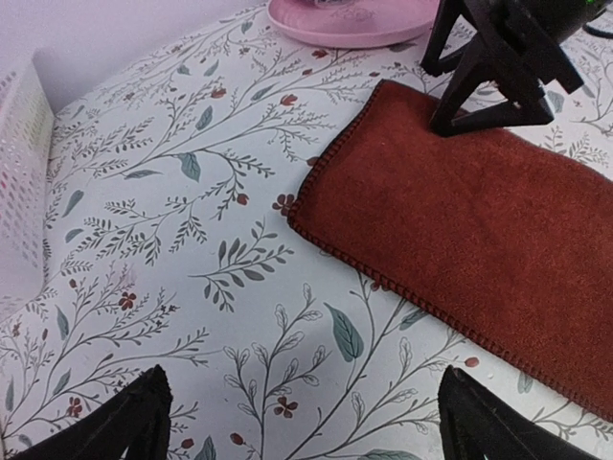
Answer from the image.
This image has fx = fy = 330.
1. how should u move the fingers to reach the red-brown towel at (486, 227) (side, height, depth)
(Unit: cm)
Right by 10.6 cm, up by 1.3 cm and forward by 9.1 cm
